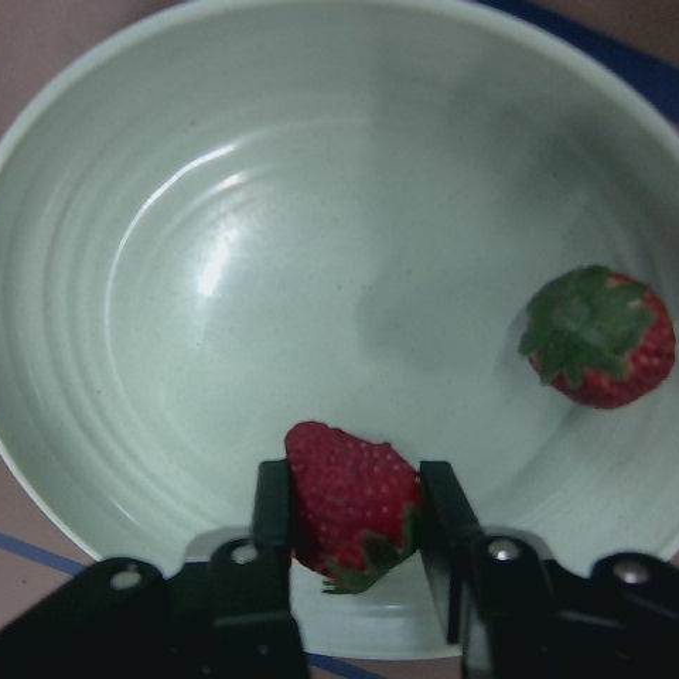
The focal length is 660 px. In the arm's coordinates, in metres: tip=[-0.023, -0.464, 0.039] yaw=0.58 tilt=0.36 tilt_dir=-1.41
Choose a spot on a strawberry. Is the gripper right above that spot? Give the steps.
Strawberry: at (357, 488)
Going straight down, the gripper lands at: (357, 498)
Gap right in the picture ≈ 0.002 m
Gap up in the picture ≈ 0.017 m
Picture right, in the arm's axes = (cos(yaw), sin(yaw)) = (cos(0.58), sin(0.58)) = (0.836, 0.548)
Picture up, in the arm's axes = (-sin(yaw), cos(yaw)) = (-0.548, 0.836)
Move = gap right × picture right + gap up × picture up = 0.002 × (0.836, 0.548) + 0.017 × (-0.548, 0.836) = (-0.008, 0.015) m
New position = tip + move = (-0.023, -0.464) + (-0.008, 0.015) = (-0.031, -0.449) m
Length of the move = √((-0.008)² + 0.015²) = 0.017 m
Lined up (within 0.02 m)? 0.017 < 0.02, so yes
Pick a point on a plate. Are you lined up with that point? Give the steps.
Plate: at (268, 215)
Going straight down, the gripper lands at: (357, 498)
Gap right in the picture ≈ -0.027 m
Gap up in the picture ≈ 0.058 m
Picture right, in the arm's axes = (cos(yaw), sin(yaw)) = (cos(0.58), sin(0.58)) = (0.836, 0.548)
Picture up, in the arm's axes = (-sin(yaw), cos(yaw)) = (-0.548, 0.836)
Move = gap right × picture right + gap up × picture up = -0.027 × (0.836, 0.548) + 0.058 × (-0.548, 0.836) = (-0.054, 0.034) m
New position = tip + move = (-0.023, -0.464) + (-0.054, 0.034) = (-0.077, -0.430) m
Length of the move = √((-0.054)² + 0.034²) = 0.064 m
Lined up (within 0.02 m)? 0.064 ≥ 0.02, so no
